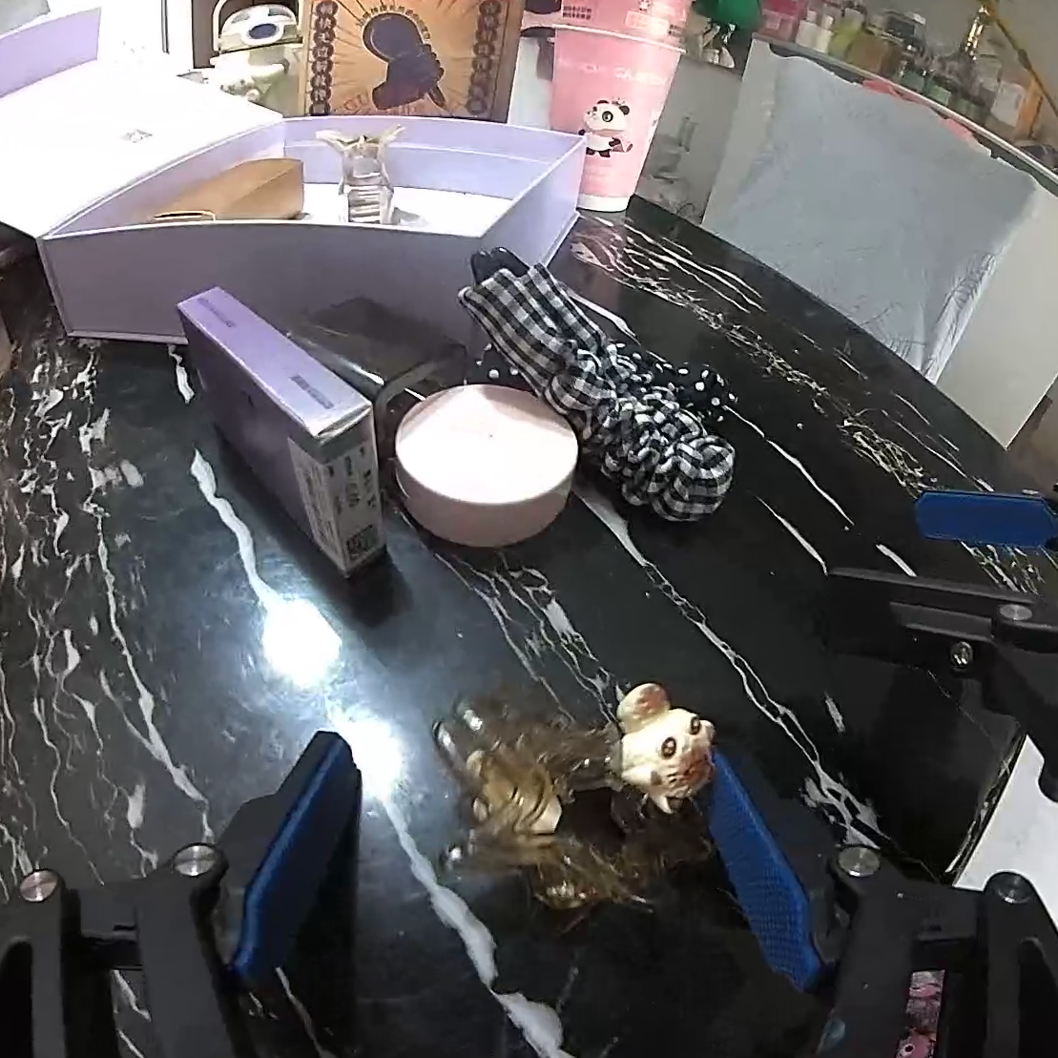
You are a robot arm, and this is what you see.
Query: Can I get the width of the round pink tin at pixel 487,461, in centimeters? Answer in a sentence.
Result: The round pink tin at pixel 487,461 is roughly 4.8 cm across.
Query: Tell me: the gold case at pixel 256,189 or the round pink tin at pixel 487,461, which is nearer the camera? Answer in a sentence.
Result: The gold case at pixel 256,189 and the round pink tin at pixel 487,461 differ in depth, and the closer of them is the round pink tin.
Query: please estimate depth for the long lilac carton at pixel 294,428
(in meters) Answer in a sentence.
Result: In this image, the depth of the long lilac carton at pixel 294,428 is roughly 0.114 m.
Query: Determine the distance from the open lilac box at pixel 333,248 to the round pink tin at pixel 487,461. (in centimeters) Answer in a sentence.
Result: Measured point to point, the open lilac box at pixel 333,248 and the round pink tin at pixel 487,461 are 9.7 cm apart.
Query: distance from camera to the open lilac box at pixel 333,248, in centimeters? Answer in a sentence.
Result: The open lilac box at pixel 333,248 lies at roughly 16.4 cm from the camera.
